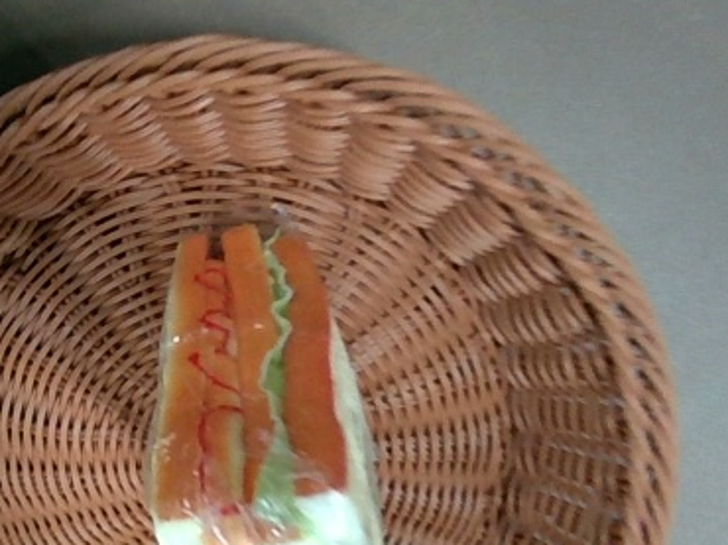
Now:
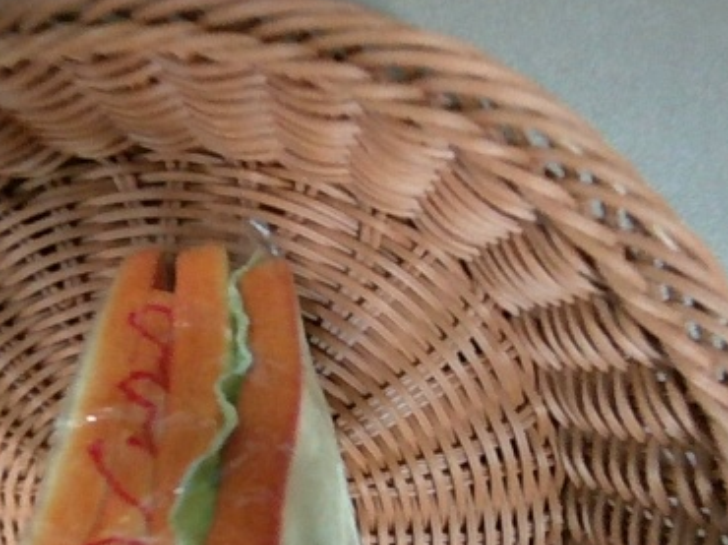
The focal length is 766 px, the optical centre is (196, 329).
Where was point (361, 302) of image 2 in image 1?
[352, 263]
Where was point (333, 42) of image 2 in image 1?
[331, 77]
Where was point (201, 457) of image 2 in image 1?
[272, 350]
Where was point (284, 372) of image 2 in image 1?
[315, 297]
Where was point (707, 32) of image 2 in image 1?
[572, 61]
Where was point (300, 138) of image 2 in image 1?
[304, 145]
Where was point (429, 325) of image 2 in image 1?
[402, 277]
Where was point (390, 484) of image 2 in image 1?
[384, 400]
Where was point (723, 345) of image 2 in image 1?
[599, 261]
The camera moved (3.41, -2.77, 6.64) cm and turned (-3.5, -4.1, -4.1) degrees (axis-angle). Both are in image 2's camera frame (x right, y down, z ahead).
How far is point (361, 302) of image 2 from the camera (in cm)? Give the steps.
Same point in image 1: (352, 263)
Lens distortion: small
Without the rotation = (352, 263) rotated by (3.5, 4.1, 4.1) degrees = (417, 228)
Shift in y = 228 - 302 = -74 px
Pixels from centre = 228 - 329 = -101 px
Depth = (focal length * move down - pixels from centre * move ahead) / shift = (766 * (-2.77) - (-101) * 6.64) / (-74) = (-2121.82 - (-670.64)) / (-74) = -1451.18 / (-74) = 19.6 cm
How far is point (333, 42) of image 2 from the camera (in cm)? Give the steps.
Same point in image 1: (331, 77)
Lens distortion: small
Without the rotation = (331, 77) rotated by (3.5, 4.1, 4.1) degrees = (412, 32)
Shift in x = 412 - 333 = 79 px
Pixels from centre = 412 - 196 = 216 px
Depth = (focal length * move right - pixels from centre * move ahead) / shift = (766 * 3.41 - 216 * 6.64) / 79 = (2612.06 - 1434.24) / 79 = 1177.82 / 79 = 14.9 cm
